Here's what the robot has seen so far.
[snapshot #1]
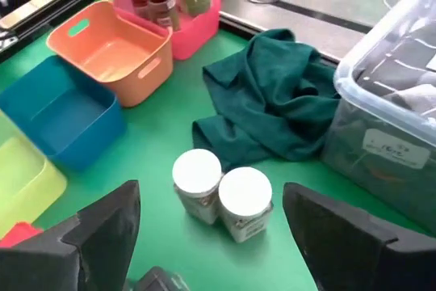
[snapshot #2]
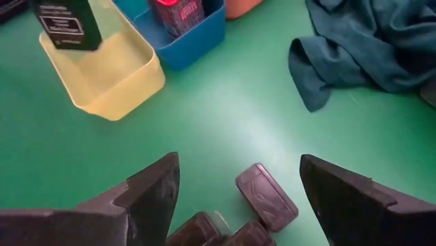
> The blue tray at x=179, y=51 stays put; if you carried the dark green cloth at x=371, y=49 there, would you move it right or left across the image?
left
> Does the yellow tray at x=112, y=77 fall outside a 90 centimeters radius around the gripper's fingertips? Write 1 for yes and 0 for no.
0
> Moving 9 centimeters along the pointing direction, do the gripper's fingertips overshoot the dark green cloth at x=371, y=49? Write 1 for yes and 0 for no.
0
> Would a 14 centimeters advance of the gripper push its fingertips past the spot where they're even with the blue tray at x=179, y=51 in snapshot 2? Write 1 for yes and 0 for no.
0
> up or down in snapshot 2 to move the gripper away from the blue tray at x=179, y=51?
down
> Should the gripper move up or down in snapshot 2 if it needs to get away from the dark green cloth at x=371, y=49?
down
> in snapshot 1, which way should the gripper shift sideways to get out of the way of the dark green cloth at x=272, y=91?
left
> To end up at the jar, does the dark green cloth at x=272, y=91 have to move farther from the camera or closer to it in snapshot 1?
closer
